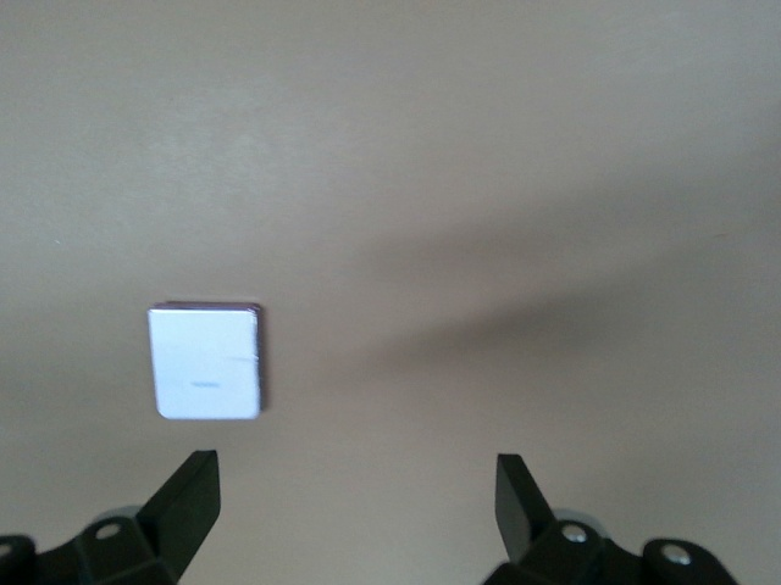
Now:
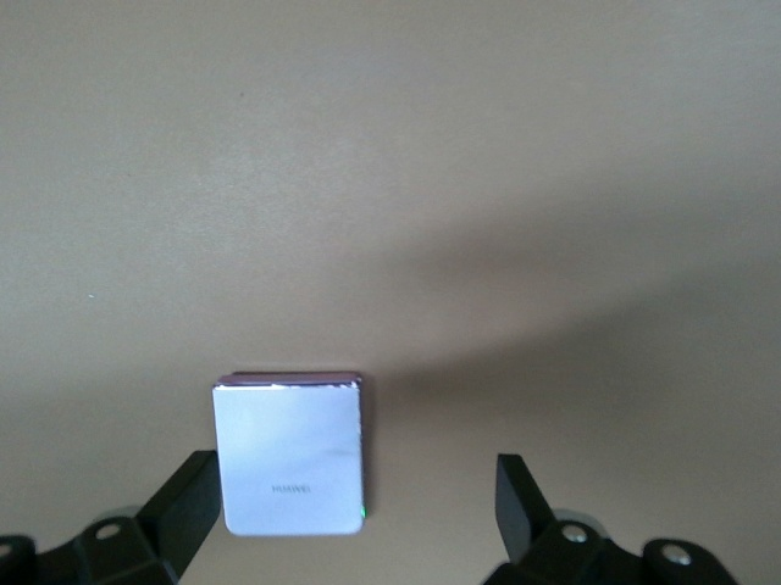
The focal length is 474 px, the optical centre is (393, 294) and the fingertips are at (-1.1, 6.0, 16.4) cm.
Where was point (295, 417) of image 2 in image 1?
[209, 333]
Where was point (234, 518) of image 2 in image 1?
[166, 405]
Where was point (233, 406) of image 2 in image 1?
[164, 324]
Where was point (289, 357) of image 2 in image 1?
[209, 292]
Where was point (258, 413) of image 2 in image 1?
[182, 330]
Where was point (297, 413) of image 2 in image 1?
[210, 330]
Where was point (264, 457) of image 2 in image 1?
[186, 361]
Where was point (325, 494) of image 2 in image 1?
[230, 389]
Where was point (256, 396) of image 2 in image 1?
[181, 318]
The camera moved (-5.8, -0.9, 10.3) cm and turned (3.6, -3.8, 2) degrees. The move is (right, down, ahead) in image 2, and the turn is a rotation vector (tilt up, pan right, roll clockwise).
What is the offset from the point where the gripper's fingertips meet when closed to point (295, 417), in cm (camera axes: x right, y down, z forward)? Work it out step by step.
Same point in image 1: (209, 333)
Lens distortion: small
With the camera's turn undone = (209, 333) rotated by (-3.6, 3.8, -2) degrees = (245, 368)
Disparity in x = 245 - 295 = -50 px
Pixels from centre = 245 - 393 = -148 px
Depth = (focal length * move right - pixels from centre * move ahead) / disparity = (474 * (-5.8) - (-148) * 10.3) / (-50) = (-2749.2 - (-1524.4)) / (-50) = -1224.8 / (-50) = 24.5 cm
Right of the camera = (x - centre x) * depth / focal length = (295 - 393) * 24.5 / 474 = -5.1 cm
Down from the camera = (y - centre y) * depth / focal length = (417 - 294) * 24.5 / 474 = 6.4 cm
Offset = (right, down, depth) - fingertips = (-5.1, 6.4, 24.5) - (-1.1, 6.0, 16.4) = (-4.0, 0.4, 8.1) cm
Is that point where the fingertips would close? no
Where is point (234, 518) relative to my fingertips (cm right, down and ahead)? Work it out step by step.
Same point in image 1: (166, 405)
Lens distortion: small
With the camera's turn undone = (166, 405) rotated by (-3.6, 3.8, -2) degrees = (204, 441)
Disparity in y = 441 - 518 = -77 px
Pixels from centre = 441 - 294 = 147 px
Depth = (focal length * move down - pixels from centre * move ahead) / disparity = (474 * (-0.9) - 147 * 10.3) / (-77) = (-426.6 - 1514.1) / (-77) = -1940.7 / (-77) = 25.2 cm
Right of the camera ≈ -8.5 cm
Down from the camera ≈ 12.1 cm
Offset = (right, down, depth) - fingertips = (-8.5, 12.1, 25.2) - (-1.1, 6.0, 16.4) = (-7.4, 6.1, 8.8) cm
Is that point where the fingertips would close? no
